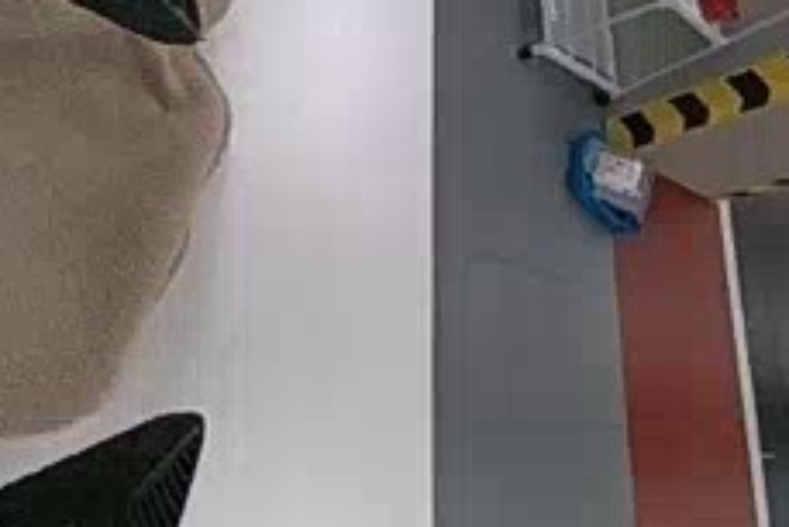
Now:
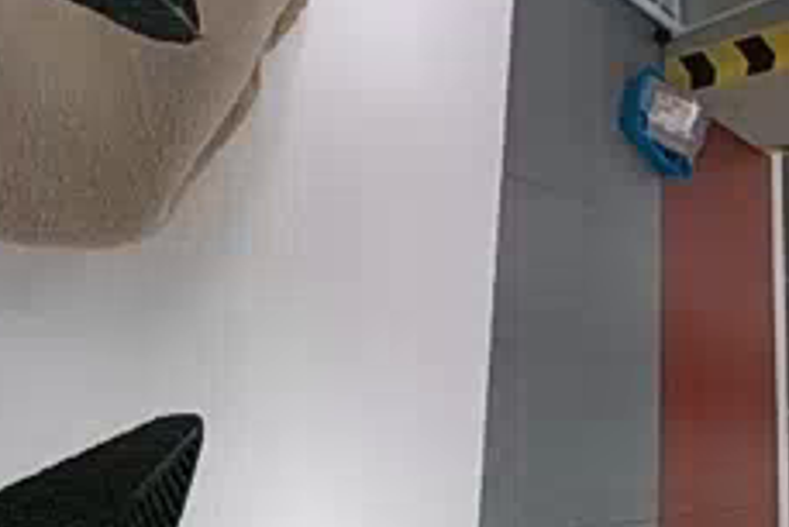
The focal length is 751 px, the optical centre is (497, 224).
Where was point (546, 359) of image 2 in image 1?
[512, 431]
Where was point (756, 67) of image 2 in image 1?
[691, 122]
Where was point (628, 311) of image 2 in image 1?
[591, 373]
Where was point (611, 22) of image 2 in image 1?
[550, 90]
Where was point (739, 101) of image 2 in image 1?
[679, 156]
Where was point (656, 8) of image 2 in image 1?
[592, 73]
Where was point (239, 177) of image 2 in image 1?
[163, 322]
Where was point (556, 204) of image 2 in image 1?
[509, 274]
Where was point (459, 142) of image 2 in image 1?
[387, 256]
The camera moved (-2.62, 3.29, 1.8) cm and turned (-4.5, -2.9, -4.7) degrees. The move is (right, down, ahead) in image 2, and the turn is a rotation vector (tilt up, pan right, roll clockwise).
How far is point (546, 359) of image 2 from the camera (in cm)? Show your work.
In image 1: (512, 431)
Lens distortion: small
Without the rotation = (512, 431) rotated by (4.5, 2.9, 4.7) degrees = (535, 371)
Disparity in y = 371 - 359 = 12 px
Pixels from centre = 371 - 224 = 147 px
Depth = (focal length * move down - pixels from centre * move ahead) / disparity = (751 * 3.29 - 147 * 1.8) / 12 = (2470.79 - 264.6) / 12 = 2206.19 / 12 = 183.8 cm
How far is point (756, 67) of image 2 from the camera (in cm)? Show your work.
In image 1: (691, 122)
Lens distortion: small
Without the rotation = (691, 122) rotated by (4.5, 2.9, 4.7) degrees = (745, 78)
Disparity in x = 745 - 756 = -11 px
Pixels from centre = 745 - 497 = 248 px
Depth = (focal length * move right - pixels from centre * move ahead) / disparity = (751 * (-2.62) - 248 * 1.8) / (-11) = (-1967.62 - 446.4) / (-11) = -2414.02 / (-11) = 219.5 cm
